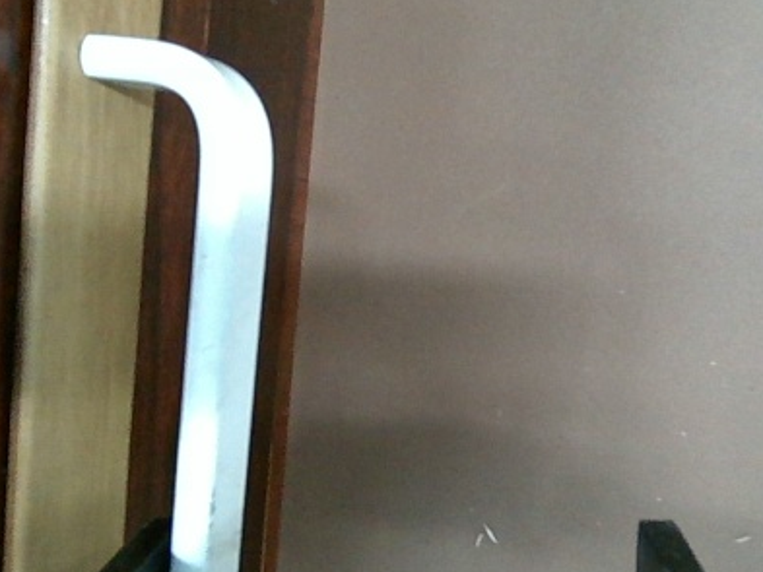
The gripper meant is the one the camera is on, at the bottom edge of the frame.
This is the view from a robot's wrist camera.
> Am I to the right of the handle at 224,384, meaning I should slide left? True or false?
True.
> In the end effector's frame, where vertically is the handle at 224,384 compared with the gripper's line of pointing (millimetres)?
up: 47
